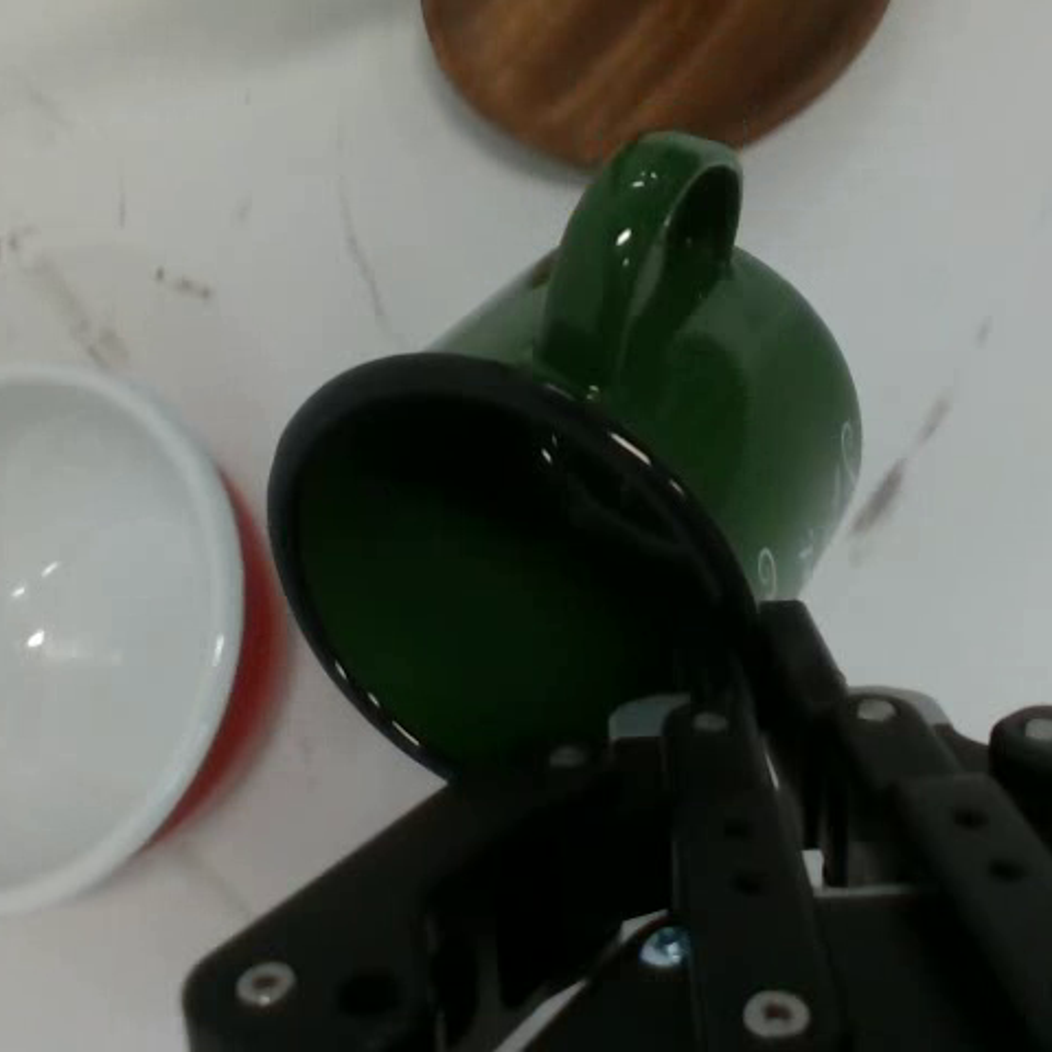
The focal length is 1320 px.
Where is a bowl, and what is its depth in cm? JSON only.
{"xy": [16, 700], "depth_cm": 39.9}
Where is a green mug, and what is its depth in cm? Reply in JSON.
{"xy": [706, 415], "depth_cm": 19.7}
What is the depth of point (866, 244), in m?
0.36
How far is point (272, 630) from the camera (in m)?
0.38
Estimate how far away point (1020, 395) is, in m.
0.33
